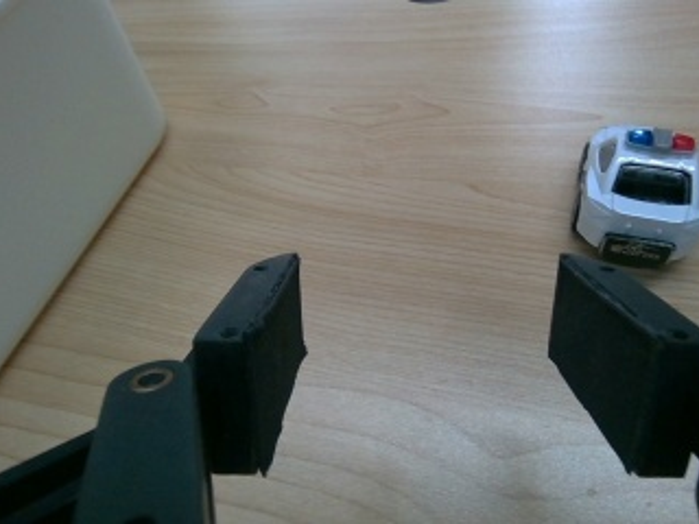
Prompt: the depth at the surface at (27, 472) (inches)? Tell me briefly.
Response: I'd say 2.5 inches.

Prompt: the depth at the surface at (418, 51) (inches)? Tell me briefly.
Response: I'd say 10.6 inches.

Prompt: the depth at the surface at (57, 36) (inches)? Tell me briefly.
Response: I'd say 7.2 inches.

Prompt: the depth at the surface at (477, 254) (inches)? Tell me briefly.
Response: I'd say 7.2 inches.

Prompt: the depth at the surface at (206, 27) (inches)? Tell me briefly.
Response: I'd say 12.9 inches.

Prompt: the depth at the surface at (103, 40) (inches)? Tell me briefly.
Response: I'd say 8.1 inches.

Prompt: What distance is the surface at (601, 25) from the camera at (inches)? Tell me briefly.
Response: Depth: 10.1 inches.

